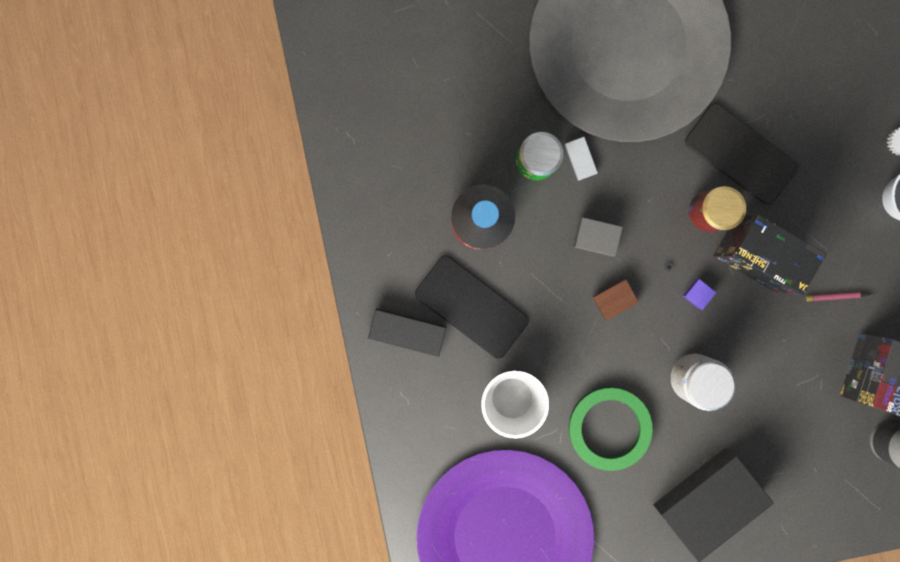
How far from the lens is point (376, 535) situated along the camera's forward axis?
10.199 ft

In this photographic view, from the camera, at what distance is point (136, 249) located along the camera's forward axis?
10.178 ft

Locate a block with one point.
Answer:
[699, 293]

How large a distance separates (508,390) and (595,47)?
1.496ft

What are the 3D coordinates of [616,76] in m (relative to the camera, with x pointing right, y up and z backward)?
(0.215, 0.264, -2.253)

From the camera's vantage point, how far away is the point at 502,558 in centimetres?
226.0

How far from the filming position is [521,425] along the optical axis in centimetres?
220.9

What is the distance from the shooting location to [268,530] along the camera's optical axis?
3.108m

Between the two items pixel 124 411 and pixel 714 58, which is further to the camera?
pixel 124 411

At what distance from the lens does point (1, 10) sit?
10.162 feet

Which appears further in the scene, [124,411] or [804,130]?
[124,411]

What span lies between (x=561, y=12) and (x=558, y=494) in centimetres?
62.0

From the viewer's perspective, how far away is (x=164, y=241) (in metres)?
3.102

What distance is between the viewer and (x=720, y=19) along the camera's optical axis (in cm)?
223.5

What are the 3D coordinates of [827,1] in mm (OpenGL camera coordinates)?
(487, 361, -2256)

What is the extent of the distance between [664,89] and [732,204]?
0.692 ft

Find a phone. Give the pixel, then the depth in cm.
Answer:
(472,307), 225.2 cm

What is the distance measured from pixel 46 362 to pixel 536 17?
1295 mm

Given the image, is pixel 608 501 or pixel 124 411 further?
pixel 124 411
